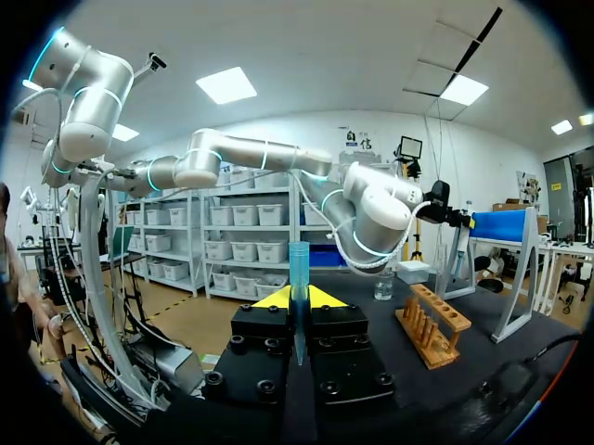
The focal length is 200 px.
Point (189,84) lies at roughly 169 cm from the camera.
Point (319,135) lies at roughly 259 cm from the camera.
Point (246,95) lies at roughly 208 cm from the camera.
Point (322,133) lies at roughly 259 cm from the camera.
